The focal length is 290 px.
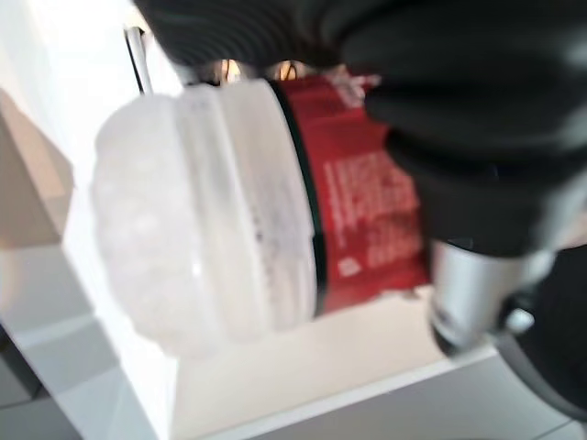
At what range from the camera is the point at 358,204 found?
0.230 ft

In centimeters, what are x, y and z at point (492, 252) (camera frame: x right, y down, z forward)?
(4.4, 0.4, 6.6)

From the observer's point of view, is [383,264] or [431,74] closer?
[431,74]

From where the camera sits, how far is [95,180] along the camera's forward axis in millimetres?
64

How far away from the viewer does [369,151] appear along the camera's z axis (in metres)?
0.07

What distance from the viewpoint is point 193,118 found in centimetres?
6.7

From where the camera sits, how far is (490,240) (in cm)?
6.4

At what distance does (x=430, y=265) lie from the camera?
0.08 metres

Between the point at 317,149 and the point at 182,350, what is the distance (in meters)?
0.06

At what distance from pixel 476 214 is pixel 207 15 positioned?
0.07 metres

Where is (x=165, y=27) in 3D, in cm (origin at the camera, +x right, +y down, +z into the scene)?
(-3.2, -4.9, 6.8)

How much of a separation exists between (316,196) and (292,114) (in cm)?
2.1

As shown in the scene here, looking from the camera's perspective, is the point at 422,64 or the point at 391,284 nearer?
the point at 422,64

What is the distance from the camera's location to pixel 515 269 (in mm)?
68

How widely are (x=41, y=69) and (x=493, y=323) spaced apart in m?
0.19

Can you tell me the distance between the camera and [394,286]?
0.08 meters

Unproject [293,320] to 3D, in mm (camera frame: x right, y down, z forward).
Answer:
(-2, 23, 78)

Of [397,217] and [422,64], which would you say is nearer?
[422,64]

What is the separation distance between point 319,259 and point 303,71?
0.06m

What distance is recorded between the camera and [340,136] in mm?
68

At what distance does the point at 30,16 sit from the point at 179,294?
140 millimetres
